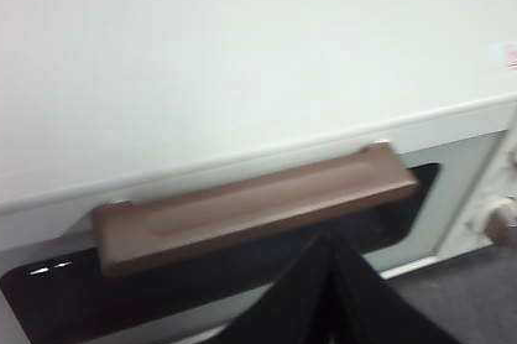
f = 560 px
(1) The oven handle located at (252,208) closer than 0.21 metres to the fingertips?
Solution: yes
